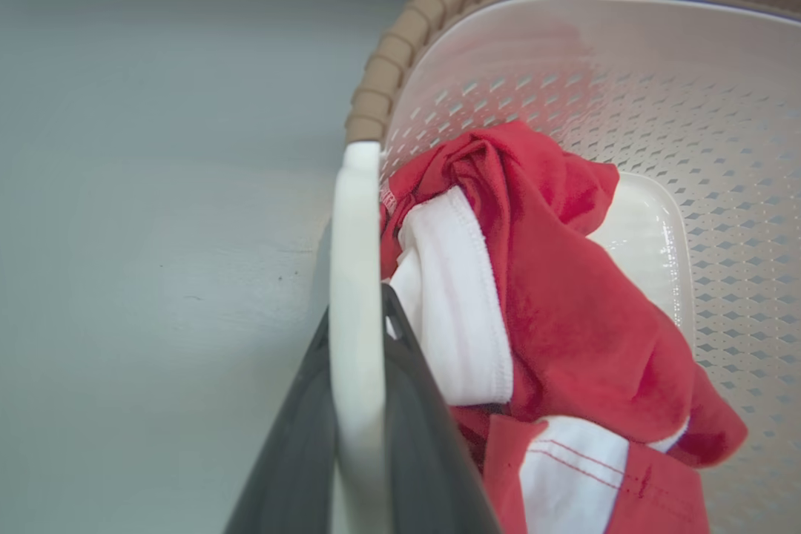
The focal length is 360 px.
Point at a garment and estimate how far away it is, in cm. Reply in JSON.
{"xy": [605, 371], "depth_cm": 12.5}
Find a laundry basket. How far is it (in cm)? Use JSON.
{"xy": [677, 90], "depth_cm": 16.4}
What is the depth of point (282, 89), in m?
0.225
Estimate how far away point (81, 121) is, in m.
0.202
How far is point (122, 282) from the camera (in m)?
0.209
